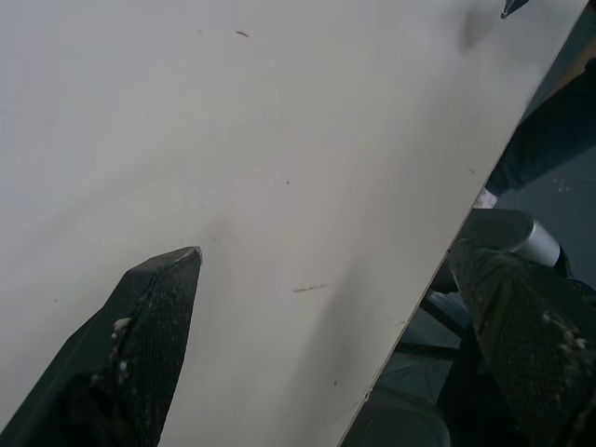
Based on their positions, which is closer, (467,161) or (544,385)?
(544,385)

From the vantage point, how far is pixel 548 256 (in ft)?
1.31

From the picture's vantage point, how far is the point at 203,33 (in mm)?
191

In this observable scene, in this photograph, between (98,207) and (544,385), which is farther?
(98,207)

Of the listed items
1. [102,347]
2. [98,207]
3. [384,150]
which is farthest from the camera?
[384,150]

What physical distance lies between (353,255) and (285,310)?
0.140ft

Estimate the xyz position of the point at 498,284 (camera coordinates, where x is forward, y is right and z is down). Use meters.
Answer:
(0.080, 0.044, 0.013)

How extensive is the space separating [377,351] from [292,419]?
0.150 feet

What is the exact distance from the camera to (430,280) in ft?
0.60

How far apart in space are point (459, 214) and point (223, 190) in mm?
131

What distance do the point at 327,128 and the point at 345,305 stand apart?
9.5 cm

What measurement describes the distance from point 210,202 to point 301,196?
4.2 cm

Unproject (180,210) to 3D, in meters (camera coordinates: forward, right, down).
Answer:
(0.151, -0.048, -0.006)

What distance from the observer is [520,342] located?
72 mm

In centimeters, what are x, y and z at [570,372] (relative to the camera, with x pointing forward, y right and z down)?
(6.0, 4.5, 2.4)

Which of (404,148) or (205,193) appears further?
(404,148)

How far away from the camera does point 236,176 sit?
0.17m

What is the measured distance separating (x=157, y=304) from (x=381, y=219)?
13.4 centimetres

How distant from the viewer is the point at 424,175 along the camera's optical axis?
20.7 centimetres

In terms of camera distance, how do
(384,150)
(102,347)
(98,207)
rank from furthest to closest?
(384,150) → (98,207) → (102,347)

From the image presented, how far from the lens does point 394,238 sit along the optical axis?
18.2cm

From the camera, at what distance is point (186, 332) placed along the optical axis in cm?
8.9

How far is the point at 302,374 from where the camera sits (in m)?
0.14
